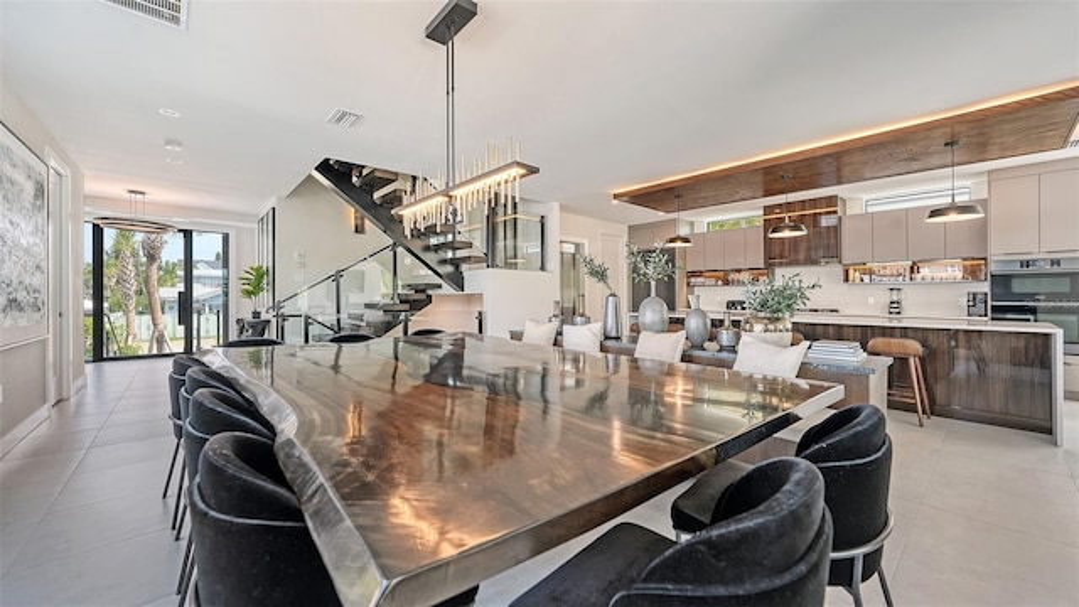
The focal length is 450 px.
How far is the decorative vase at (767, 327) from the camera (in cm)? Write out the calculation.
Opposite edges: (742, 326), (792, 332)
Physical size ≈ 34.3 cm
Apparent size = √((792 − 742)² + (332 − 326)²) = 50 px
Depth = focal length × physical size / apparent size = 450 × 34.3 / 50 = 308.7 cm
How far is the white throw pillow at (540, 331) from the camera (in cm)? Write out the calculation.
Opposite edges: (522, 333), (556, 333)
Physical size ≈ 30.6 cm
Apparent size = 556 − 522 = 34 px
Depth = focal length × physical size / apparent size = 450 × 30.6 / 34 = 405.0 cm
